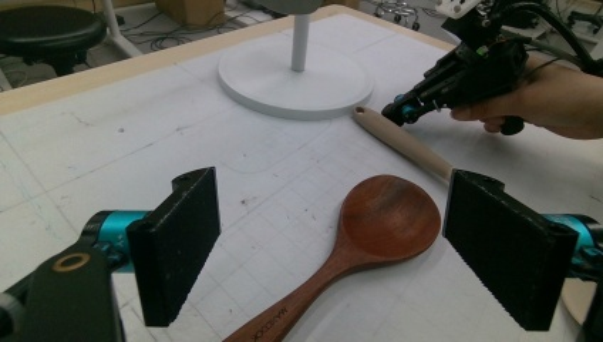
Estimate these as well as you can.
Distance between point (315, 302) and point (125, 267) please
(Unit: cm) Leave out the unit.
15.4
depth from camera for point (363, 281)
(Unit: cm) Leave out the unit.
21.7
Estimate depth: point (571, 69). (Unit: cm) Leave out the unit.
27.6
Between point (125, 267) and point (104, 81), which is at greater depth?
point (104, 81)
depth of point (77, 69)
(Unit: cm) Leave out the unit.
100.1
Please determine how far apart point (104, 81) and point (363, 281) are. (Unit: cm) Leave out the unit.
36.4
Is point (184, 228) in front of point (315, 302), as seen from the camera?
yes
